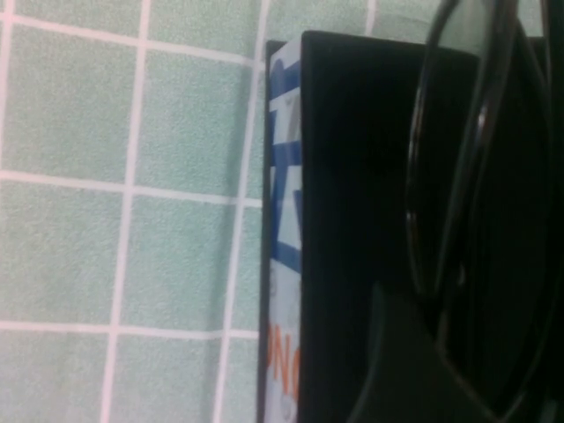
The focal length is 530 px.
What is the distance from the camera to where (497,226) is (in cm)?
16.5

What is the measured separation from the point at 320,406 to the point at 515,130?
4.04 inches

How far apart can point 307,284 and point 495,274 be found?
0.189 ft

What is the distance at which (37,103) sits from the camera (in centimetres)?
17.6

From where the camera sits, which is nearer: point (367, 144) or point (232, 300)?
point (367, 144)

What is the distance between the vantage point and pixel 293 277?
16.6cm

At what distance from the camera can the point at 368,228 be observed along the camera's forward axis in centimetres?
16.3

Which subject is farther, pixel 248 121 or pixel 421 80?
pixel 248 121

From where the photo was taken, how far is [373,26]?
0.207 metres

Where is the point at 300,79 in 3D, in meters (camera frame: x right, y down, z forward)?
(0.006, -0.042, 0.159)

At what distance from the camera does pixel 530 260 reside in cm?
16.4

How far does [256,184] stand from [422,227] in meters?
0.064

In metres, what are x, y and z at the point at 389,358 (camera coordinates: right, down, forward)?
(0.014, 0.018, 0.070)

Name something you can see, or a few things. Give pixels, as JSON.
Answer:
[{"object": "glasses", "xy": [467, 176]}]

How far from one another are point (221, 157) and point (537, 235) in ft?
0.351

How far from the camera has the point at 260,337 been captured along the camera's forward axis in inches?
7.75

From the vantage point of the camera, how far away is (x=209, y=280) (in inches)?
7.66
